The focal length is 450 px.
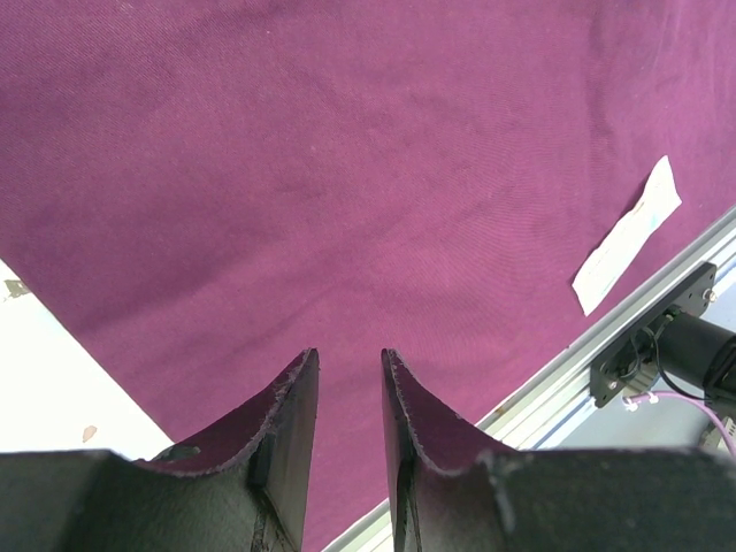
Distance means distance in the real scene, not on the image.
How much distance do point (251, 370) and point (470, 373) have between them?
162mm

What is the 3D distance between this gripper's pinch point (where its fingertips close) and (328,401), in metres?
0.111

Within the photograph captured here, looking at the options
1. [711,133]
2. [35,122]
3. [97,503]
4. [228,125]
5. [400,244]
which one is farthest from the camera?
[711,133]

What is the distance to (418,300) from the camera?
0.256m

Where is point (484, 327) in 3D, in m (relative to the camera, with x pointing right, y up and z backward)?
(0.073, -0.032, -0.301)

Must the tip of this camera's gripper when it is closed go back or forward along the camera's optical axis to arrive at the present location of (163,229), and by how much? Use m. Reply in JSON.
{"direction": "forward", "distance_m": 0.019}

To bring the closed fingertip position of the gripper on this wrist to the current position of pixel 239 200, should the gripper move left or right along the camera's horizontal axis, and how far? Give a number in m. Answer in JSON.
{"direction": "left", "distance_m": 0.046}

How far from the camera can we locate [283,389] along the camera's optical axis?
4.16 inches

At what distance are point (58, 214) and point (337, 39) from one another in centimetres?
11.9

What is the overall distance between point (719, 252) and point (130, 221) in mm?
577

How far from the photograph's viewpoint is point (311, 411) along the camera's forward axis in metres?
0.126

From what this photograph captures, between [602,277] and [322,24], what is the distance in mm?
294

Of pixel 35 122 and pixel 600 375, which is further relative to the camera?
pixel 600 375

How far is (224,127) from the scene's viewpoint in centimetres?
16.5

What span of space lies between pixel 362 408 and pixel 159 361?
123 mm

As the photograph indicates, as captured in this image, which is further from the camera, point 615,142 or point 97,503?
point 615,142

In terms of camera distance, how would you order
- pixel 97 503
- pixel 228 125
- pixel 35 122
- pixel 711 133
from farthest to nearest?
pixel 711 133 > pixel 228 125 > pixel 35 122 > pixel 97 503

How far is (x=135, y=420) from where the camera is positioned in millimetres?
193

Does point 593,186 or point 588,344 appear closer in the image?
point 593,186

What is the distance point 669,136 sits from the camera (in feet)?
1.105

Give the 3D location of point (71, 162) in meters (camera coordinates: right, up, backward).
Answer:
(-0.098, 0.038, -0.144)

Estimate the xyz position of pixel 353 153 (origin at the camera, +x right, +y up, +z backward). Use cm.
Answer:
(-1.0, 5.6, -19.8)

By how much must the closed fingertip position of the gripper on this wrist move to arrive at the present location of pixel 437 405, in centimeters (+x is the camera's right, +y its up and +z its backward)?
(2.1, -0.2, 5.2)

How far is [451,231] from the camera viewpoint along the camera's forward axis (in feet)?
0.819

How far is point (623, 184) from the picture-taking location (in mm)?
328

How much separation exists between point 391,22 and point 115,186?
12.5 centimetres

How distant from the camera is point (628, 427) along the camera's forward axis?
0.546 metres
